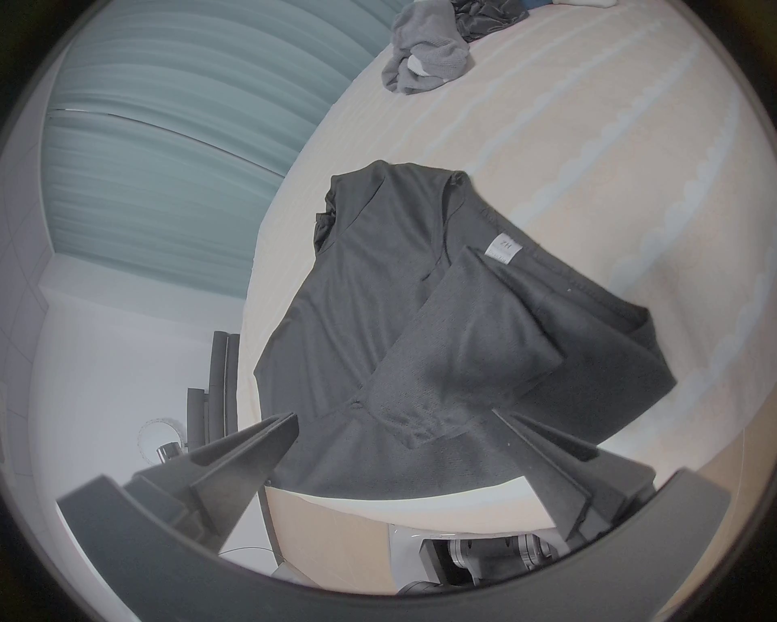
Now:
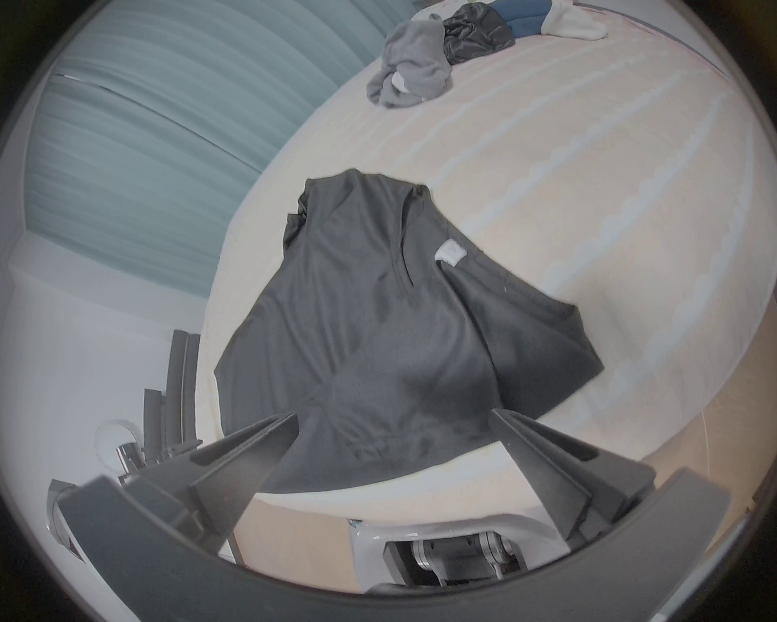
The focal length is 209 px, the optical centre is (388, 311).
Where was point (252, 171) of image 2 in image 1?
[274, 175]
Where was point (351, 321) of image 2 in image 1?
[392, 326]
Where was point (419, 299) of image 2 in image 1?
[470, 302]
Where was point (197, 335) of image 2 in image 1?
[237, 336]
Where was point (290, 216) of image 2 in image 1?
[319, 216]
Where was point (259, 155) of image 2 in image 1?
[279, 159]
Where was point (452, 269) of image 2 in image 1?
[506, 268]
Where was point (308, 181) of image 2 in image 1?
[334, 178]
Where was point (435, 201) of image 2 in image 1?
[477, 190]
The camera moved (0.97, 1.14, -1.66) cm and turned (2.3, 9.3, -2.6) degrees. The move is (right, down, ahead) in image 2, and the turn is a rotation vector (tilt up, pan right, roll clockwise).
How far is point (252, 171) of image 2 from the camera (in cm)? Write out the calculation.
In image 1: (274, 175)
Lens distortion: too large to triangulate
Estimated depth ~ 113.4 cm
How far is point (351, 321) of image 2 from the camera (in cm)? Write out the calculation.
In image 1: (392, 326)
Lens distortion: small
Without the rotation = (392, 326) rotated by (-2.3, -9.3, 2.6) degrees = (357, 334)
Parallax in y = 334 - 321 = 13 px
Pixels from centre = 334 - 311 = 23 px
Depth = (focal length * move down - pixels from centre * move ahead) / parallax = (209 * 1.14 - 23 * (-1.66)) / 13 = (238.26 - (-38.18)) / 13 = 276.44 / 13 = 21.3 cm
